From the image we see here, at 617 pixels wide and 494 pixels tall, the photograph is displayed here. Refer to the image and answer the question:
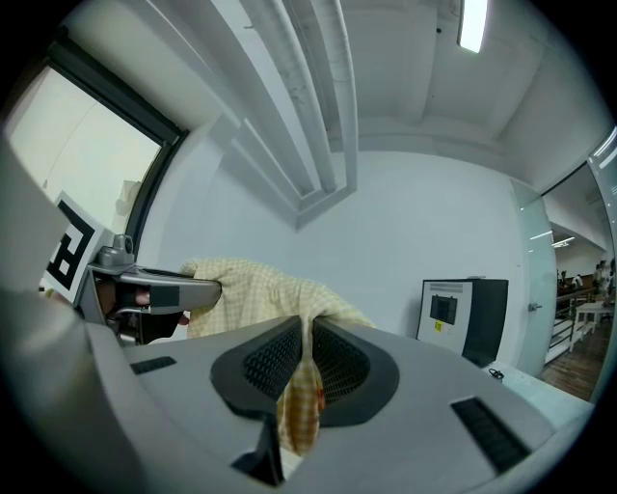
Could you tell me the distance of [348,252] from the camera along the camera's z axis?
1183 mm

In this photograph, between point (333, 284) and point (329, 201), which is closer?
point (333, 284)

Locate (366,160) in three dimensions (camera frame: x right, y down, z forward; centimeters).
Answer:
(61.1, -88.8, 132.9)

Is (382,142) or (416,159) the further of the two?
(382,142)

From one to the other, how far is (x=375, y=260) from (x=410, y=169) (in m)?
1.00

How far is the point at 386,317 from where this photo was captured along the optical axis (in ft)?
3.21

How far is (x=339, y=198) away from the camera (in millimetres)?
1318

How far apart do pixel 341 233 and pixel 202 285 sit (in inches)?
46.80

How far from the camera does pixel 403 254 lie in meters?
1.04

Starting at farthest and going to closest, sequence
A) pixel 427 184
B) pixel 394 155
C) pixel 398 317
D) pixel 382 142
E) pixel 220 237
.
pixel 382 142 > pixel 394 155 > pixel 427 184 > pixel 398 317 > pixel 220 237

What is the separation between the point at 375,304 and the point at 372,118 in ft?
7.68

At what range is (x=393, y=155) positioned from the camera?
125.4cm

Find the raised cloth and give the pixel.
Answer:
(259, 285)

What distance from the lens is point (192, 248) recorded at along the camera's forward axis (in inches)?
16.23

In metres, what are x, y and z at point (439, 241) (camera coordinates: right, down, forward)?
(1.084, -0.035, 0.966)

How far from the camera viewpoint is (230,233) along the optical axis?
0.64 metres

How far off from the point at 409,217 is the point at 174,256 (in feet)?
4.89

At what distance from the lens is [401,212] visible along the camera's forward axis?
1.12 meters
